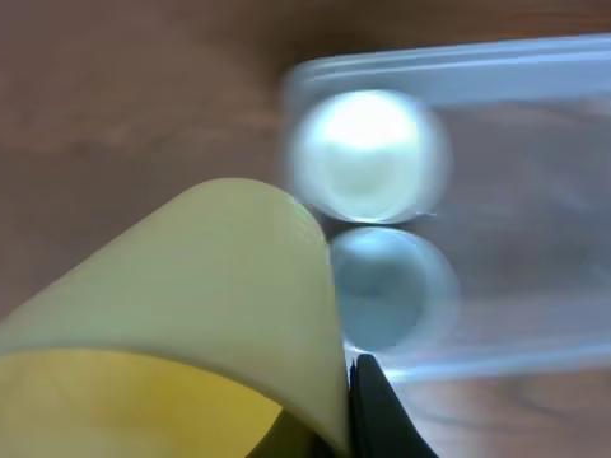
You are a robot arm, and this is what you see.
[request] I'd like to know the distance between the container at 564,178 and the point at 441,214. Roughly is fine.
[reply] 4 inches
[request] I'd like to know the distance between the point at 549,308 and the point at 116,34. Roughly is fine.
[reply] 16 inches
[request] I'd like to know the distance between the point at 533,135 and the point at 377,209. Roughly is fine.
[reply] 7 inches
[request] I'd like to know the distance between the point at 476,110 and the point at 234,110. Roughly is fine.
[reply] 8 inches
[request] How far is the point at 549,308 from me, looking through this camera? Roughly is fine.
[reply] 13 inches
